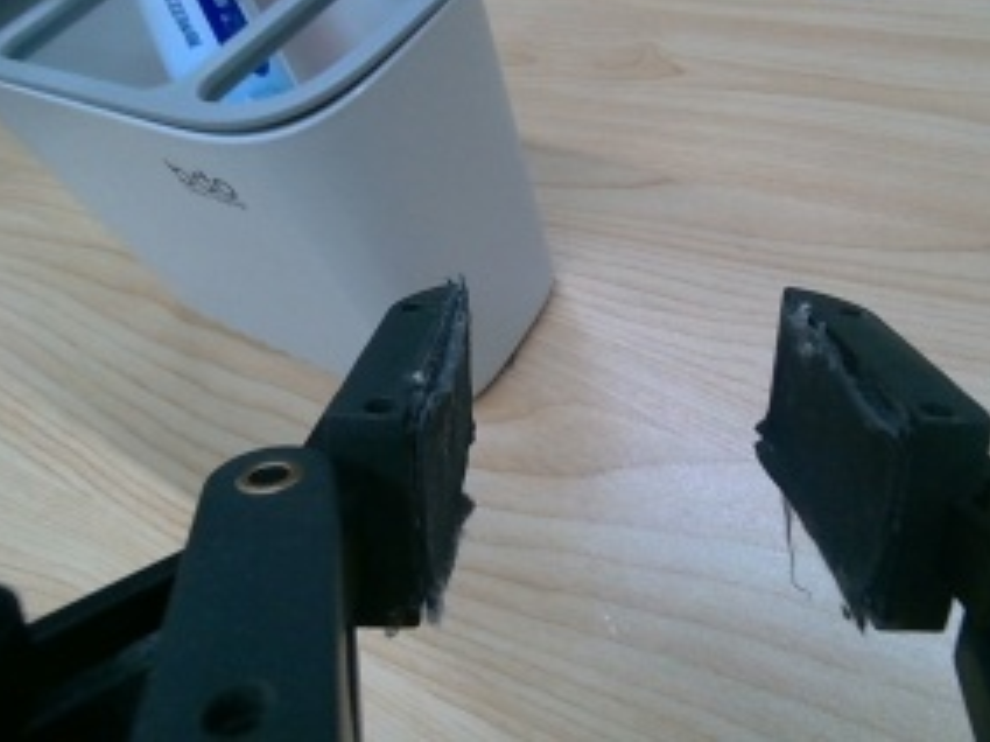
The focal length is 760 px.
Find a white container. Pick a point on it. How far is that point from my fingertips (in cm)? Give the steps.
Where the fingertips would meet: pixel (621, 366), depth: about 11.2 cm
White container: pixel (320, 197), depth: about 15.6 cm
Ahead = object depth - fingertip depth = 15.6 - 11.2 = 4.4 cm
Right of the fingertips: about -5.8 cm
Down from the fingertips: about -3.2 cm
Total distance = sqrt(ahead^2 + right^2 + down^2) = sqrt(4.4^2 + (-5.8)^2 + (-3.2)^2) = 8.0 cm
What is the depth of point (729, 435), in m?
0.209
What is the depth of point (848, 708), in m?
0.165
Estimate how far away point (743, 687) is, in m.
0.171
